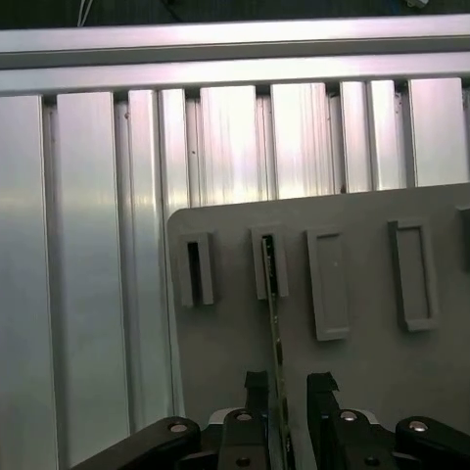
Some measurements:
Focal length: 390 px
Input: how wide would u say the grey holder block seen at (409,237) is
Output: 0.020 m
Input: What is the longest dimension of the grey holder block seen at (409,237)?
Output: 0.057 m
